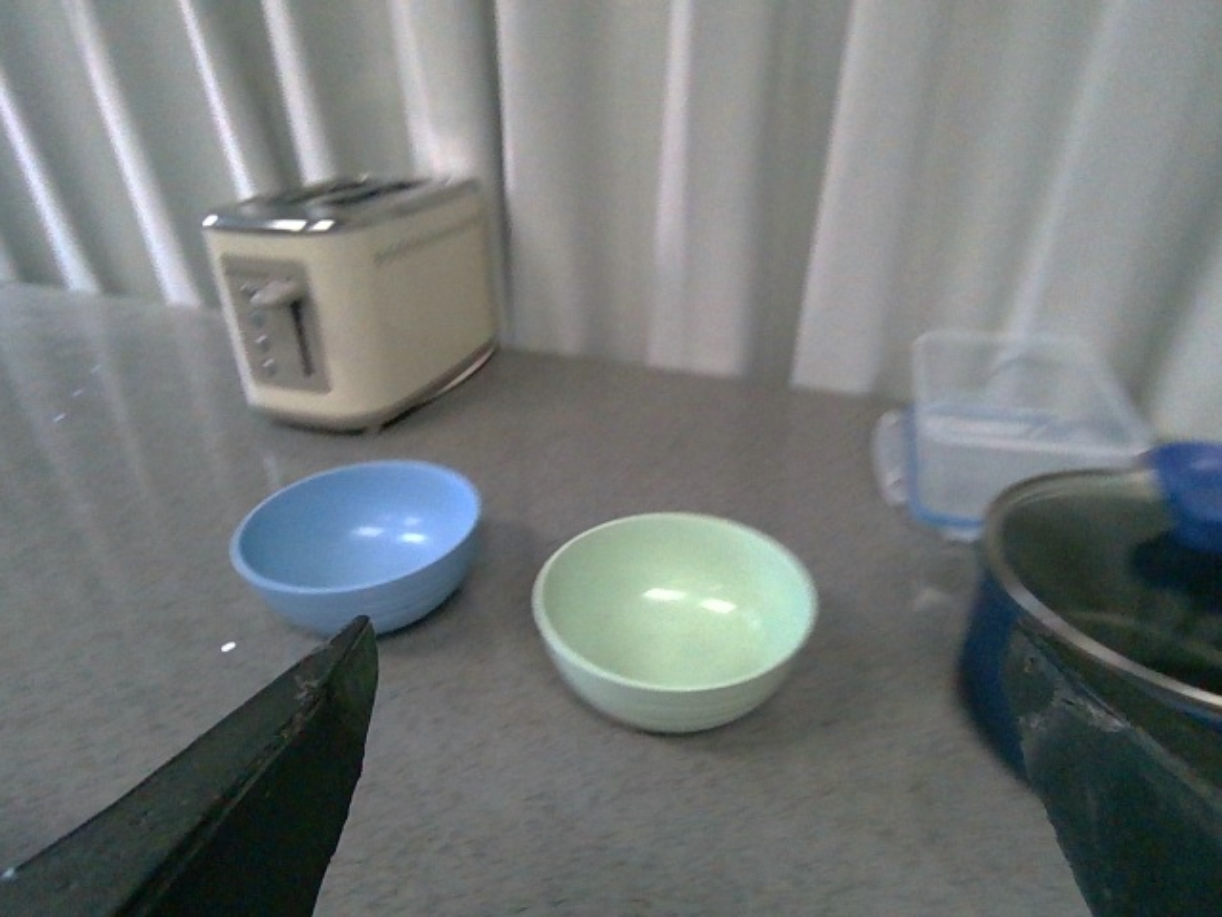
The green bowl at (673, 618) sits 424mm from the camera.
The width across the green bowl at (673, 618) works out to 127mm.
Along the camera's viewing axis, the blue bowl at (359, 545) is 484mm out.
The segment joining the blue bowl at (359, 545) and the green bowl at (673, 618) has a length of 207mm.
